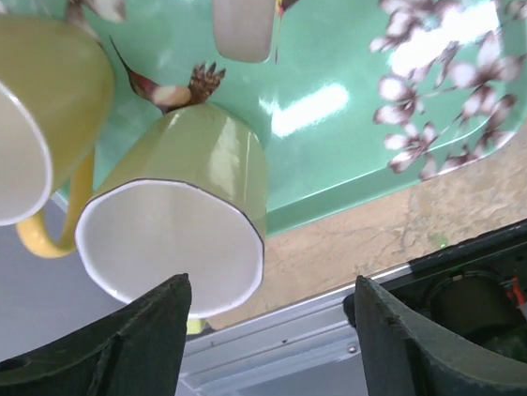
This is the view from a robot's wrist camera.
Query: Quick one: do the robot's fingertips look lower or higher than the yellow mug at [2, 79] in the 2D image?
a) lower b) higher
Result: a) lower
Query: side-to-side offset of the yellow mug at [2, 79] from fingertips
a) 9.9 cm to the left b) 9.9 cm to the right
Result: a) 9.9 cm to the left
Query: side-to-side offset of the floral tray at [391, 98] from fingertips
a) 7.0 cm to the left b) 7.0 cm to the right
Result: b) 7.0 cm to the right
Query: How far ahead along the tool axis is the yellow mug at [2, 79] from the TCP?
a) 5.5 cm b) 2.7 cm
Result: a) 5.5 cm
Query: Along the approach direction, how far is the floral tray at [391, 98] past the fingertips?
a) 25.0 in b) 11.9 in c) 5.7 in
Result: c) 5.7 in
